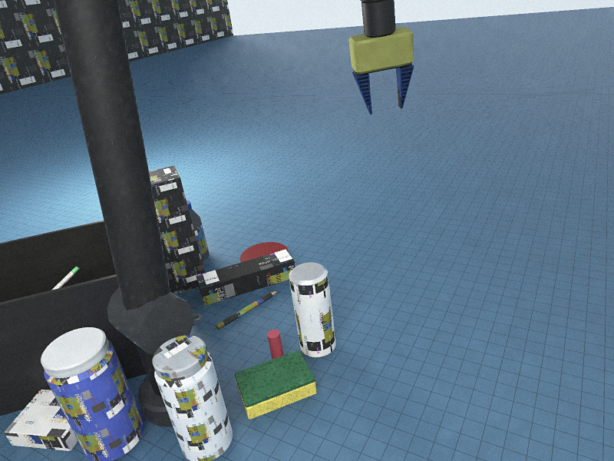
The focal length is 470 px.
Need depth of the cylinder at (275,343) from the camera. I need it in centimetres. Tell me briefly.

Measured from the camera, the cylinder at (275,343) is 65.1cm away.

Need depth of the box at (176,230) from the camera. I need it in centimetres. Tell me briefly.

Measured from the camera, the box at (176,230) is 81.2cm away.

Need depth of the can at (312,309) from the camera. I need it in centimetres. Tell me briefly.

Measured from the camera, the can at (312,309) is 62.7cm away.

Need depth of point (129,148) from the camera. I need it in centimetres. Tell me briefly.

Measured from the camera, point (129,148) is 46.7cm away.

Need depth of point (74,207) from the camera. I need it in centimetres. Tell me briefly.

Measured from the camera, point (74,207) is 130.0cm away.

Need depth of point (226,321) from the camera. I need it in centimetres. Tell me briefly.

Measured from the camera, point (226,321) is 76.0cm away.

Of point (162,375) and point (277,224), which is a longer way from the camera? Tell me briefly.

Of the two, point (162,375) and point (277,224), the farther is point (277,224).

